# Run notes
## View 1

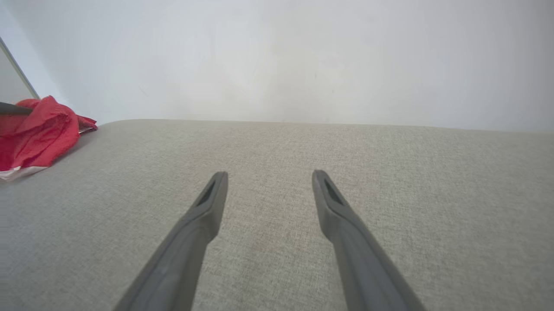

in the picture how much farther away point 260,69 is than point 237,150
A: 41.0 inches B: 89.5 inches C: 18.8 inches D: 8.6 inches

D

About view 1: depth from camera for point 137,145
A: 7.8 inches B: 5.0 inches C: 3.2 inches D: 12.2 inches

D

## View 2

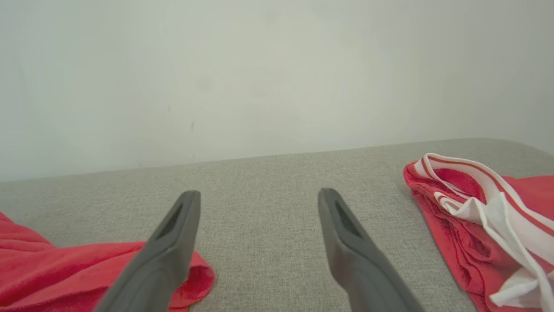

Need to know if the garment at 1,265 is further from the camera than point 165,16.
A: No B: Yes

A

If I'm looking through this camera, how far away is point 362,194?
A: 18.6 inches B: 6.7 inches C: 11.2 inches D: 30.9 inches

C

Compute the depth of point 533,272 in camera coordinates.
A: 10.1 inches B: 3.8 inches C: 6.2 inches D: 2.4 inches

C

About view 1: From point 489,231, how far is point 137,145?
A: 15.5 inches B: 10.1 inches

A

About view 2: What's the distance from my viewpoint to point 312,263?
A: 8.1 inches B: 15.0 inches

A

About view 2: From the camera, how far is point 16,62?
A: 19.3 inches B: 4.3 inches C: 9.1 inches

A

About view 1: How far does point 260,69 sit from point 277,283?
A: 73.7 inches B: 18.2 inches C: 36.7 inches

B

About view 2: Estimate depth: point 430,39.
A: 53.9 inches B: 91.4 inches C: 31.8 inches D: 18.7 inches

D

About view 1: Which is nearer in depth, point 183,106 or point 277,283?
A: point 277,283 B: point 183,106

A

